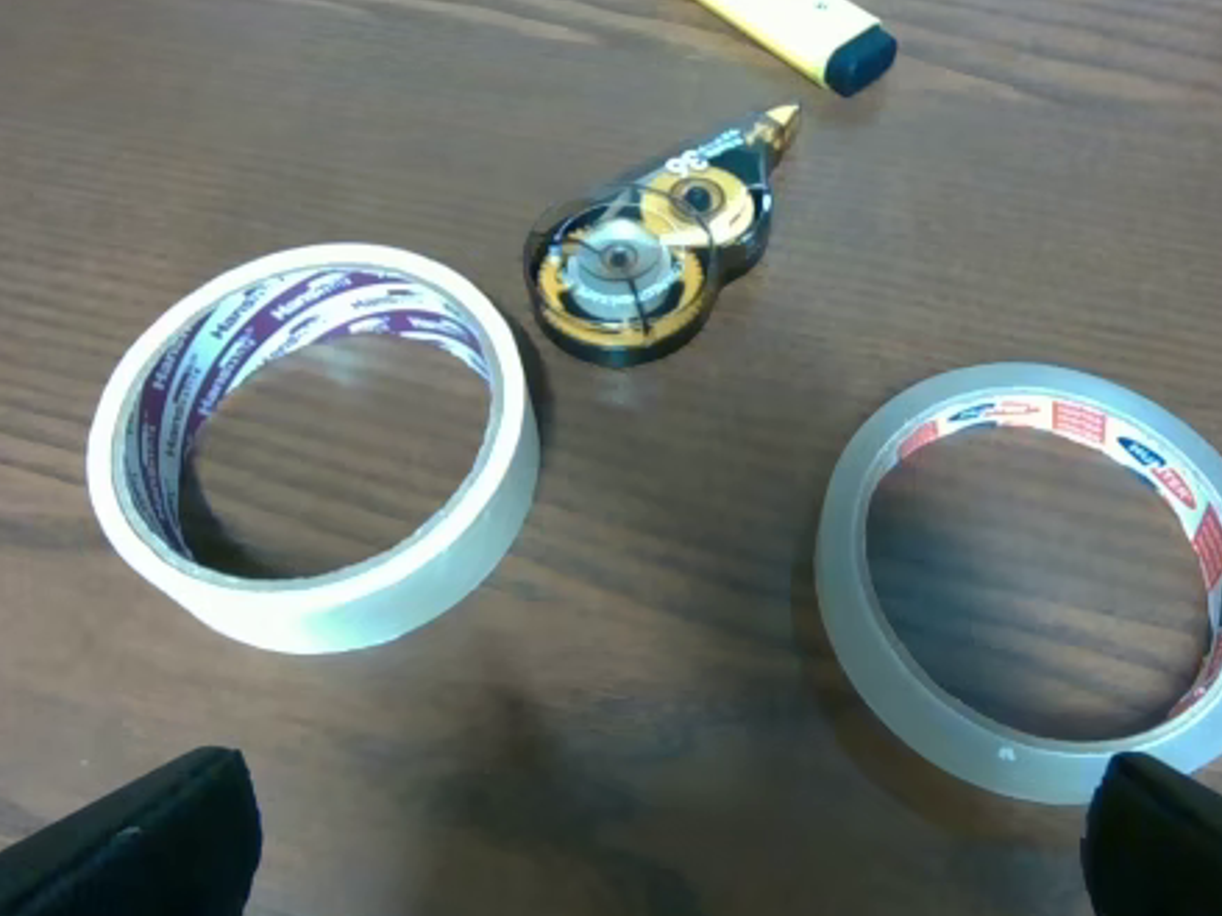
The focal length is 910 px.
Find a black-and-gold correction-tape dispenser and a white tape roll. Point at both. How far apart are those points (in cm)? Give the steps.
Black-and-gold correction-tape dispenser: pixel (636, 251), depth ≈ 22.1 cm
White tape roll: pixel (318, 293), depth ≈ 21.3 cm
Difference in the image plane ≈ 7.5 cm
Depth difference = 22.1 - 21.3 = 0.8 cm
Straight-line distance = √(difference in the image plane² + depth difference²) = √(7.5² + 0.8²) = 7.5 cm
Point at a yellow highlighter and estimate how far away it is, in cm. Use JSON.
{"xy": [839, 45], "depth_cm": 25.9}
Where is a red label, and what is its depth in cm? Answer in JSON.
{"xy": [1209, 535], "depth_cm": 19.1}
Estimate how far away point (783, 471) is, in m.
0.205
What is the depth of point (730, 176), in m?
0.234
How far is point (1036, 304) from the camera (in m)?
0.227
